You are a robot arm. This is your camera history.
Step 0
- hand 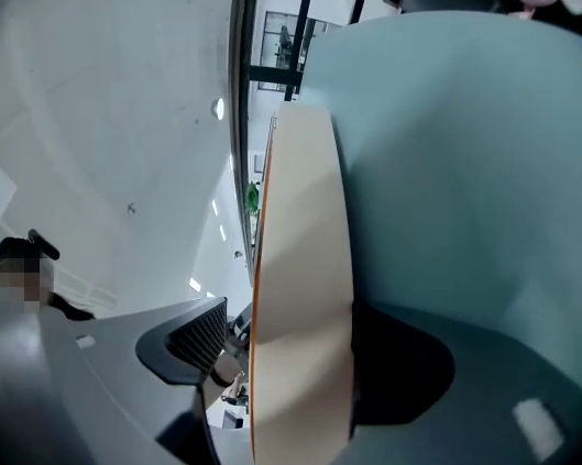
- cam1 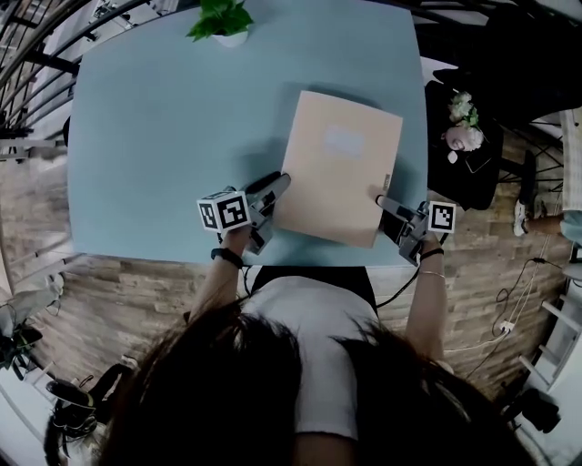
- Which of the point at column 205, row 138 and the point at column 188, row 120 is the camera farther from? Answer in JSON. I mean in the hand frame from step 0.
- {"answer": "point at column 205, row 138"}
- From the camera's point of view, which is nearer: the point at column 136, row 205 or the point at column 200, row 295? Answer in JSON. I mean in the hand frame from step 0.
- {"answer": "point at column 136, row 205"}
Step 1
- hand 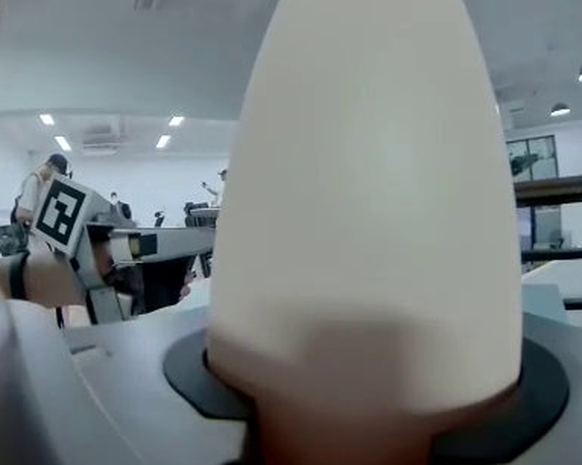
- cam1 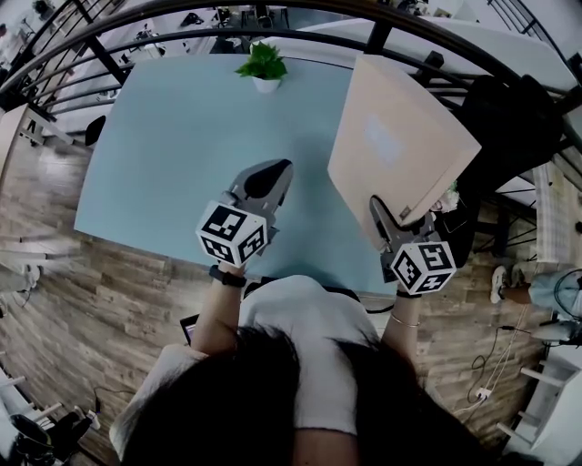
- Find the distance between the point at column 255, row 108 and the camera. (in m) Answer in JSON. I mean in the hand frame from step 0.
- {"answer_m": 5.25}
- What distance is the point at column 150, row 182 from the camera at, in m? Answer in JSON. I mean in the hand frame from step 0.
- {"answer_m": 2.55}
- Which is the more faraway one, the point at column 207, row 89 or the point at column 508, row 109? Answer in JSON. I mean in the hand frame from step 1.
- {"answer": "point at column 508, row 109"}
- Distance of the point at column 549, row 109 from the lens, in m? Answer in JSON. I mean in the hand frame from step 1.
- {"answer_m": 2.46}
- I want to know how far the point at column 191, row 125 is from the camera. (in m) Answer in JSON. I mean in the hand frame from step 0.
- {"answer_m": 3.40}
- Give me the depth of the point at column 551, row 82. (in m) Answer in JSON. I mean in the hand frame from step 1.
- {"answer_m": 1.98}
